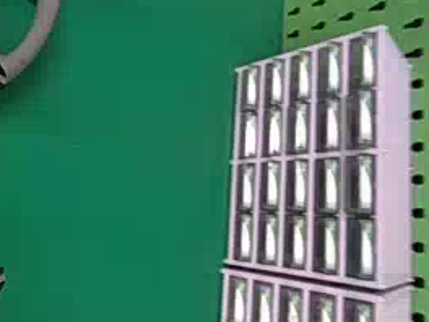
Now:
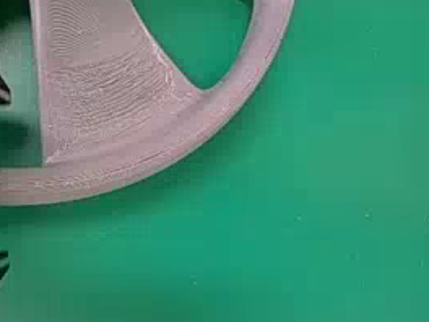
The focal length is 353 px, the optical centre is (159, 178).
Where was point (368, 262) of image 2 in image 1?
[122, 176]
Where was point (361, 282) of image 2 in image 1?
[118, 187]
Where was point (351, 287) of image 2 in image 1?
[112, 190]
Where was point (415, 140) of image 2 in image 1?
[152, 104]
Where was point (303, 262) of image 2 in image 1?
[79, 173]
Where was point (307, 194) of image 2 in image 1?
[81, 131]
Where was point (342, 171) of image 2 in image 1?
[104, 119]
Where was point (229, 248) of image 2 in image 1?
[28, 160]
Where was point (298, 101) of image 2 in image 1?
[73, 72]
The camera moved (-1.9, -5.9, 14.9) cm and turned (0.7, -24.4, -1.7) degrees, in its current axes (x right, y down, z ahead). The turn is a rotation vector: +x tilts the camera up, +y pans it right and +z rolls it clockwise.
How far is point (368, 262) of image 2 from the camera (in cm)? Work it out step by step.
Same point in image 1: (122, 176)
Lens distortion: small
With the camera's turn undone = (122, 176) rotated by (-0.7, 24.4, 1.7) degrees = (277, 182)
Disparity in x = 277 − 368 = -91 px
Pixels from centre = 277 − 159 = 118 px
Depth = (focal length × move right − pixels from centre × move ahead) ÷ disparity = (353 × (-1.9) − 118 × 14.9) ÷ (-91) = (-670.7 − 1758.2) ÷ (-91) = -2428.9 ÷ (-91) = 26.7 cm
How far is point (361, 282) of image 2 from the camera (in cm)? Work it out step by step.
Same point in image 1: (118, 187)
Lens distortion: small
With the camera's turn undone = (118, 187) rotated by (-0.7, 24.4, 1.7) degrees = (272, 193)
Disparity in x = 272 − 361 = -89 px
Pixels from centre = 272 − 159 = 113 px
Depth = (focal length × move right − pixels from centre × move ahead) ÷ disparity = (353 × (-1.9) − 113 × 14.9) ÷ (-89) = (-670.7 − 1683.7) ÷ (-89) = -2354.4 ÷ (-89) = 26.5 cm
